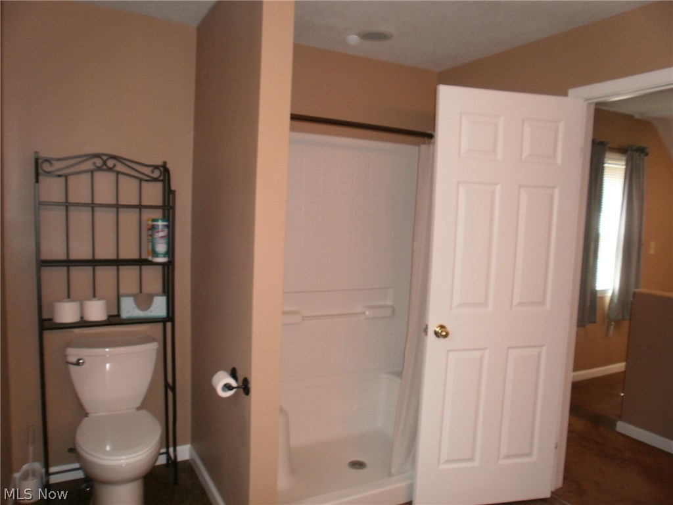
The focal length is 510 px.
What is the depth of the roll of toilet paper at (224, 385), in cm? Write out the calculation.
Edges: (214, 374), (233, 394)
Real span ≈ 11.1 cm
Span in the image = √((233 − 214)² + (394 − 374)²) = 28 px
Distance = focal length × real span / span in the image = 510 × 11.1 / 28 = 202.2 cm
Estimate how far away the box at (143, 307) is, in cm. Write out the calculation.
Edges: (119, 306), (166, 305)
Real span ≈ 24.3 cm
Span in the image = √((166 − 119)² + (306 − 305)²) = 47 px
Distance = focal length × real span / span in the image = 510 × 24.3 / 47 = 263.7 cm
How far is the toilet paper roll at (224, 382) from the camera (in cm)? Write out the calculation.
Edges: (214, 374), (233, 394)
Real span ≈ 11.1 cm
Span in the image = √((233 − 214)² + (394 − 374)²) = 28 px
Distance = focal length × real span / span in the image = 510 × 11.1 / 28 = 202.2 cm
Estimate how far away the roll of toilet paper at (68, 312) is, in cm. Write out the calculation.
Edges: (52, 311), (81, 311)
Real span ≈ 13.9 cm
Span in the image = 81 − 52 = 29 px
Distance = focal length × real span / span in the image = 510 × 13.9 / 29 = 244.4 cm
